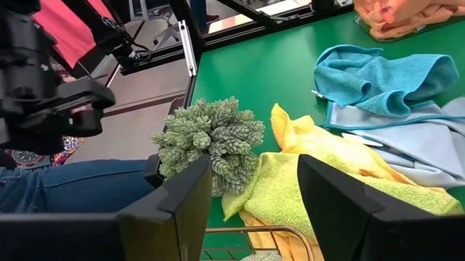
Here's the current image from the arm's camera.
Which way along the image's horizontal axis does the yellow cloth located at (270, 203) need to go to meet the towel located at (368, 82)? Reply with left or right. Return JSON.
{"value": "right"}
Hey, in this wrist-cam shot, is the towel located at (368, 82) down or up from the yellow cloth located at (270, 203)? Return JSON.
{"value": "up"}
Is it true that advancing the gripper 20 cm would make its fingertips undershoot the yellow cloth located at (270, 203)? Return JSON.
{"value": false}
